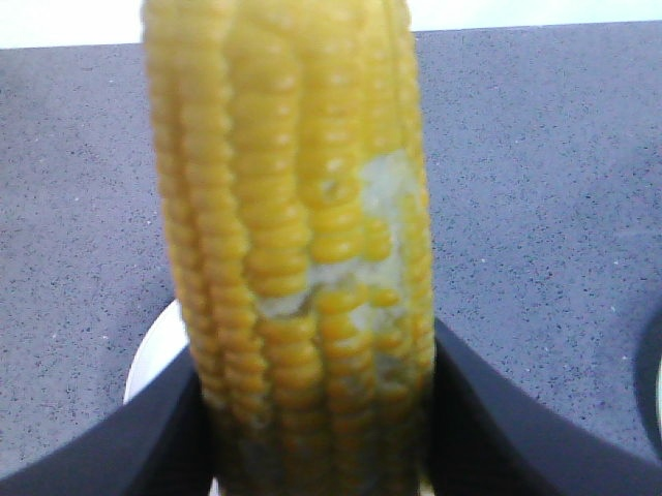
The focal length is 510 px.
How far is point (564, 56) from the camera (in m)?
0.530
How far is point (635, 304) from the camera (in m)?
0.417
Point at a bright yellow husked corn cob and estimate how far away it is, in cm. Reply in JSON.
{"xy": [286, 119], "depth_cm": 7.4}
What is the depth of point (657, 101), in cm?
50.5
